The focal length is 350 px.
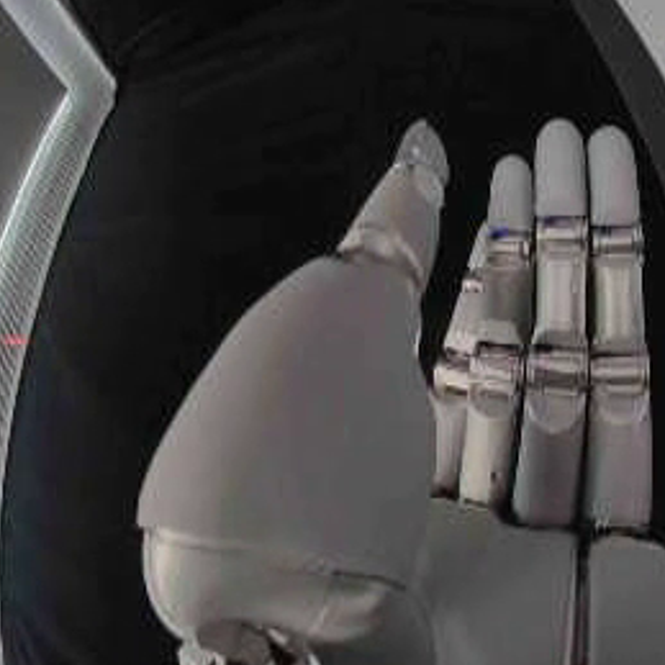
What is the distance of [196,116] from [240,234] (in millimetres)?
519

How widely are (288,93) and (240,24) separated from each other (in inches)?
22.57

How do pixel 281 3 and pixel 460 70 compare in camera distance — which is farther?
pixel 281 3

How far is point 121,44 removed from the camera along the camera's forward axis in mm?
1228

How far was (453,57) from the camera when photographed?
0.80 meters

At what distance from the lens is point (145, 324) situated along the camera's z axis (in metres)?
0.83

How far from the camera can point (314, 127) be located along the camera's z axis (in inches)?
33.71

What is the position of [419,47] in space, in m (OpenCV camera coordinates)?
(0.233, -0.660, 0.850)

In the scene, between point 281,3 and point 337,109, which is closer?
point 337,109

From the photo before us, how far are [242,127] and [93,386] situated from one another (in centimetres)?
71.4

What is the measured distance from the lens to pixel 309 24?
3.442ft

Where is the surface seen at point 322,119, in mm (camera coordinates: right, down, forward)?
(-38, -447, 857)

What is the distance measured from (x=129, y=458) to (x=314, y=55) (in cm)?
104.2

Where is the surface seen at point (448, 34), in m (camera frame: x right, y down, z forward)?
(0.322, -0.709, 0.842)

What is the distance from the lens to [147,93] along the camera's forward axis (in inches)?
49.49

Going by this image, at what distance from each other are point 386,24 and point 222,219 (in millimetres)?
715

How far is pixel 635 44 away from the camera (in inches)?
7.57

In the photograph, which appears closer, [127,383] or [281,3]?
[127,383]

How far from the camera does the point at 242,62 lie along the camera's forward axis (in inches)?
42.66

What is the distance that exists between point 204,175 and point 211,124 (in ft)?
0.60

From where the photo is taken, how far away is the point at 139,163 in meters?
1.09
